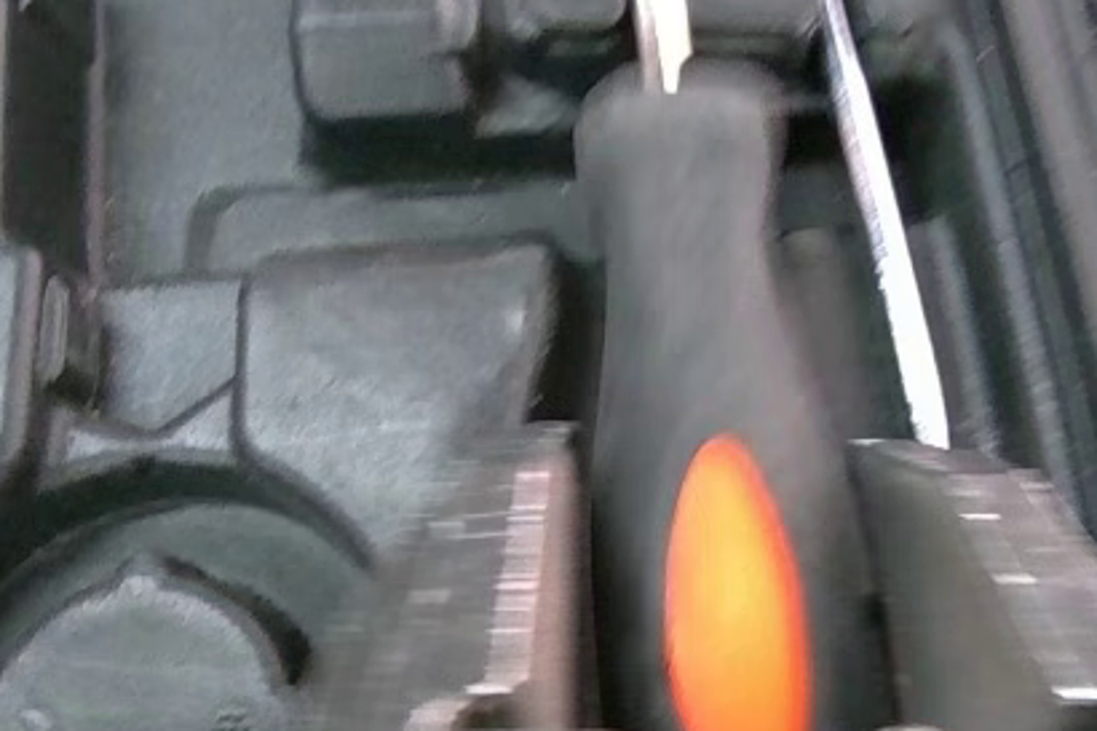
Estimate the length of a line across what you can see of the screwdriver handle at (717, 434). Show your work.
Actual span ≈ 2.0 cm
Edge pixels: (593, 445), (828, 426)
Span in pixels = √((828 − 593)² + (445 − 426)²) = 236 px
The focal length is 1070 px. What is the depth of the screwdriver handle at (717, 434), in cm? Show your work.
Distance = focal length × actual span ÷ span in pixels = 1070 × 2.0 ÷ 236 = 9.1 cm
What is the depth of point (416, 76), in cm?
12.8
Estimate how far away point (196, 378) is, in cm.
11.9
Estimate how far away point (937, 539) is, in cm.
7.5
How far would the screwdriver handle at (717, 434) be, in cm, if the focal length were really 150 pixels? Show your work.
Distance = focal length × actual span ÷ span in pixels = 150 × 2.0 ÷ 236 = 1.3 cm
